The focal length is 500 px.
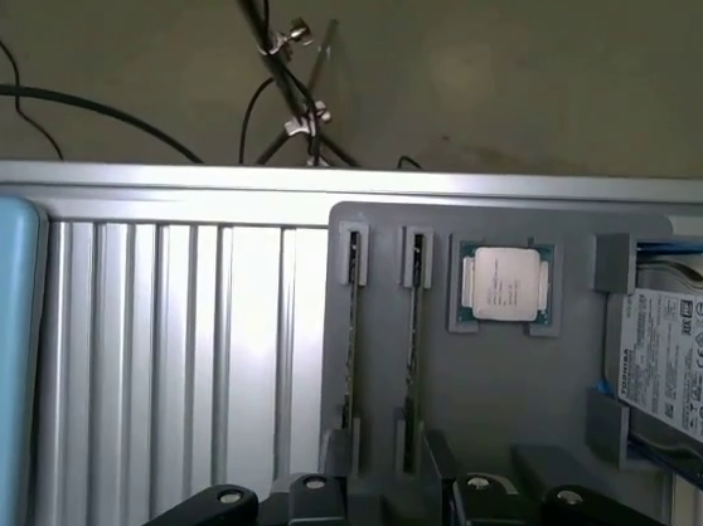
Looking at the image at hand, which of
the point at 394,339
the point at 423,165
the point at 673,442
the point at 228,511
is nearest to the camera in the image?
the point at 228,511

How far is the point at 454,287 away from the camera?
290mm

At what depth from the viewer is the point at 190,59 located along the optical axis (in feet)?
3.845

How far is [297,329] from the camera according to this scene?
31.1cm

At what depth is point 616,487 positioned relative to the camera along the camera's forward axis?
0.981 feet

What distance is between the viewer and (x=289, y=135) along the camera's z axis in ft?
2.592

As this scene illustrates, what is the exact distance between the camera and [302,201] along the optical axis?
1.017 feet

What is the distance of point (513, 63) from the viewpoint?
1.172 m

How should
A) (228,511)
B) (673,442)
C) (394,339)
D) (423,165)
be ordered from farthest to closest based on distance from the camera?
(423,165)
(394,339)
(673,442)
(228,511)

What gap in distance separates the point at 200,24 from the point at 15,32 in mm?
455

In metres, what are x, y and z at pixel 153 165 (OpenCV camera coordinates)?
(-0.125, -0.062, 0.311)

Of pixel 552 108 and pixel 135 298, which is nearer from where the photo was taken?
pixel 135 298

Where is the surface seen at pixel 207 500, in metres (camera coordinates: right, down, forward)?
(-0.027, 0.044, 0.091)

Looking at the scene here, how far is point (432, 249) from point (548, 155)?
3.322ft

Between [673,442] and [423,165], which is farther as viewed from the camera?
[423,165]

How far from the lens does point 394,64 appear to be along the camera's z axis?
1.171m

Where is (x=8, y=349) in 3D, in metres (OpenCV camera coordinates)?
(-0.196, 0.049, 0.278)

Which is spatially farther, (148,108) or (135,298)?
(148,108)

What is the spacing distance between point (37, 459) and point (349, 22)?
44.32 inches

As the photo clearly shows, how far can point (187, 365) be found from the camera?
31.4cm

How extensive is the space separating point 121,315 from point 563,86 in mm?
1166

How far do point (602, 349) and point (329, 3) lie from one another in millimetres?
1120

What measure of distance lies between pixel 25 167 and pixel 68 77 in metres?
1.059
